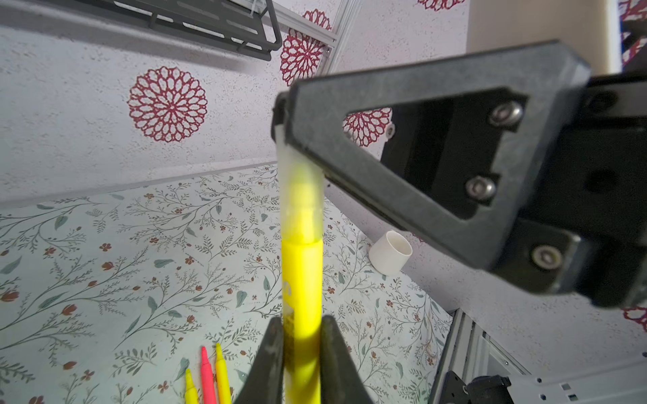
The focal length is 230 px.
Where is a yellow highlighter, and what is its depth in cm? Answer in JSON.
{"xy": [300, 174], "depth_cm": 7.1}
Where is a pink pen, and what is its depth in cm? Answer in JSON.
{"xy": [205, 369], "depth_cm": 33.4}
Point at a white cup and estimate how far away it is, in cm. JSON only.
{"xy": [389, 253], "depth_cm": 60.3}
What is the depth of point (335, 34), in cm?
69.1
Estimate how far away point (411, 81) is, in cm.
6.5
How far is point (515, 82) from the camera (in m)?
0.06
